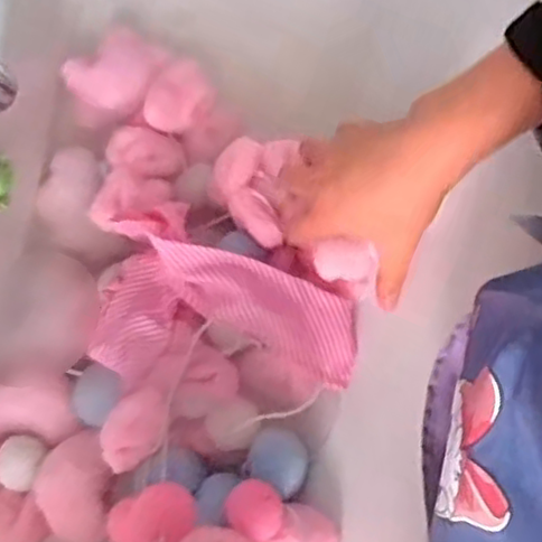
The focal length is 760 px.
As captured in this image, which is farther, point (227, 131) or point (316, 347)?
point (227, 131)

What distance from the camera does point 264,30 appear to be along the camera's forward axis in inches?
24.85

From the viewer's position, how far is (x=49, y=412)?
20.81 inches

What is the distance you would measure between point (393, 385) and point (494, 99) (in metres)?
0.21

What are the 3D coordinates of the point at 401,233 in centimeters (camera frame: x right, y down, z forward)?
(7.8, -2.2, 45.0)

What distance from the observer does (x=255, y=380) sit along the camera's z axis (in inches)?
20.91

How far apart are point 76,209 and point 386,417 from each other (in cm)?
27.6

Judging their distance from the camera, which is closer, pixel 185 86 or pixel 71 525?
pixel 71 525

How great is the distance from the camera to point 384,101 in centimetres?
63.6

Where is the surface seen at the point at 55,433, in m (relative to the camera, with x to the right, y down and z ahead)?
(-0.149, 0.114, 0.528)

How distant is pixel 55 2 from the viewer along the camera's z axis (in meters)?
0.61

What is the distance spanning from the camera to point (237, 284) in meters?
0.51

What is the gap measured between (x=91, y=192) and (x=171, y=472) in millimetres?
222

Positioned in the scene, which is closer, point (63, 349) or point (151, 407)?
point (151, 407)

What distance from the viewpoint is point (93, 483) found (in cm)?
50.4

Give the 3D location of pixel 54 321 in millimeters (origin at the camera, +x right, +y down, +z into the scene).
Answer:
(-160, 38, 568)

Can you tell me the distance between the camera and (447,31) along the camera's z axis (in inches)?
24.76

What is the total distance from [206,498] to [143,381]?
0.09m

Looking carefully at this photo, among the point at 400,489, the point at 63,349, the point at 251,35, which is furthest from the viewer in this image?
the point at 251,35

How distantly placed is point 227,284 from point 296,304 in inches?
1.93

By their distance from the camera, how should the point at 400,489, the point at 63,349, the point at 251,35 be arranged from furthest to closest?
the point at 251,35 → the point at 63,349 → the point at 400,489

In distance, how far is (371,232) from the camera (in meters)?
0.46

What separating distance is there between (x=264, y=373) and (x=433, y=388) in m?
0.15
